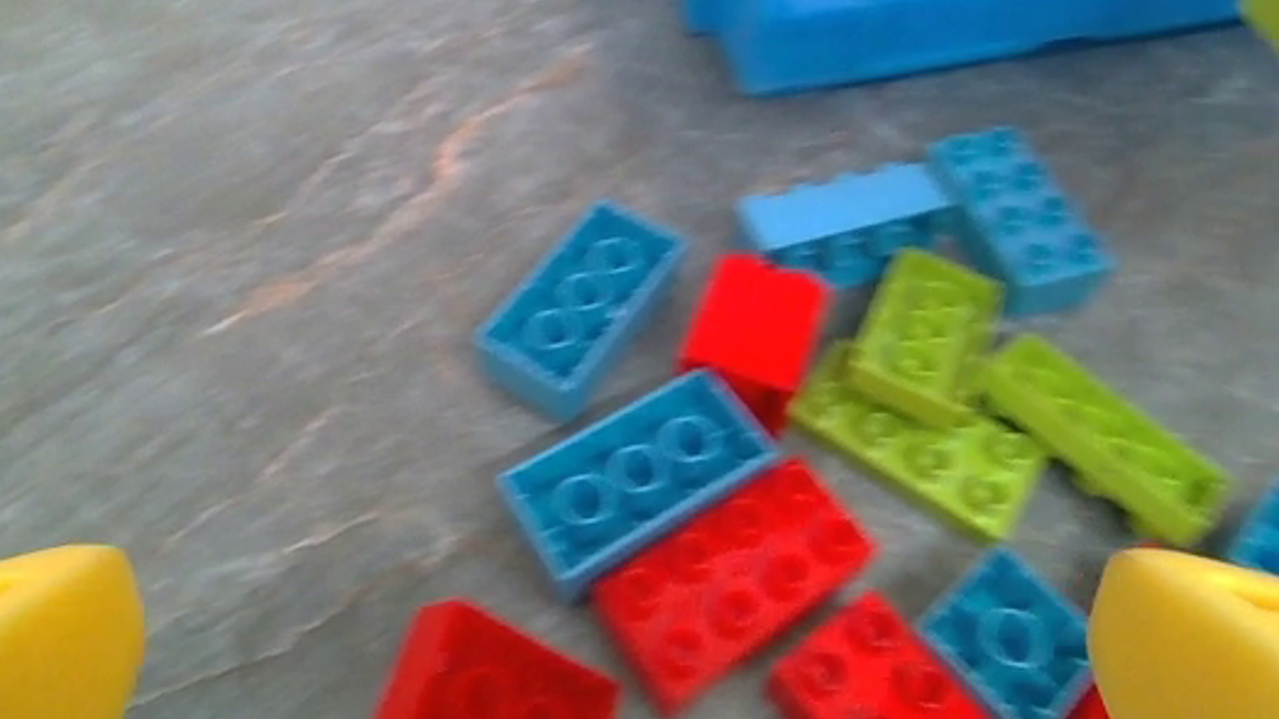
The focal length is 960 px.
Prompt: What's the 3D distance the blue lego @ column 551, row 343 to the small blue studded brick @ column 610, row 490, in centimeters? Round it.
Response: 5 cm

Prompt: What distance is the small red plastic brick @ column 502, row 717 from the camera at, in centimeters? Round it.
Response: 21 cm

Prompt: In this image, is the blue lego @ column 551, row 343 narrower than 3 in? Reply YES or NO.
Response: YES

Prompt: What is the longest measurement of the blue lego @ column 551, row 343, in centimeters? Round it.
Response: 7 cm

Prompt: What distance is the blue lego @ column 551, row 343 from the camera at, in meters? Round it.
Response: 0.28 m

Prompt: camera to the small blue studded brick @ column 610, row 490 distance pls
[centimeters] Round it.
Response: 24 cm

